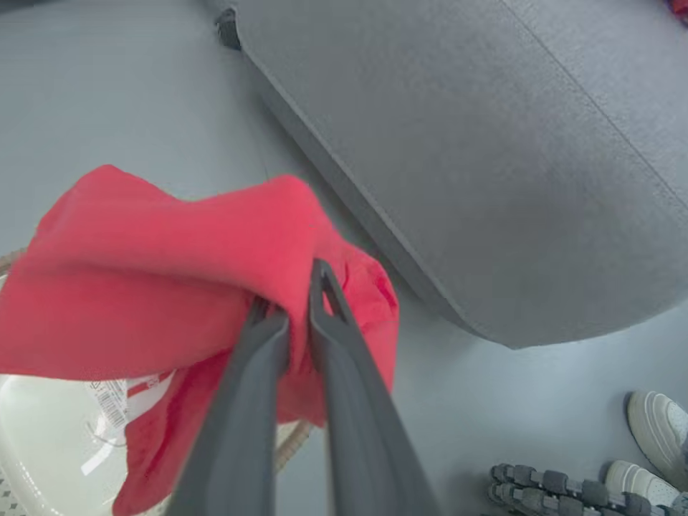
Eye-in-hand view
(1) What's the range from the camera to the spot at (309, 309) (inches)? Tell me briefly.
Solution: The spot at (309, 309) sits about 3.2 inches away.
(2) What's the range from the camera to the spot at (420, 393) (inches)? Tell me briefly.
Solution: The spot at (420, 393) sits about 18.9 inches away.
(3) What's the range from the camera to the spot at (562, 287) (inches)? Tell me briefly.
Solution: The spot at (562, 287) sits about 12.4 inches away.
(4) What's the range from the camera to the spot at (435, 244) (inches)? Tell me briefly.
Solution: The spot at (435, 244) sits about 15.2 inches away.
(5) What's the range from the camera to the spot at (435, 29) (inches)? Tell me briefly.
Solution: The spot at (435, 29) sits about 11.1 inches away.
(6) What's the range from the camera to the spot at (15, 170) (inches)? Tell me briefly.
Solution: The spot at (15, 170) sits about 14.6 inches away.
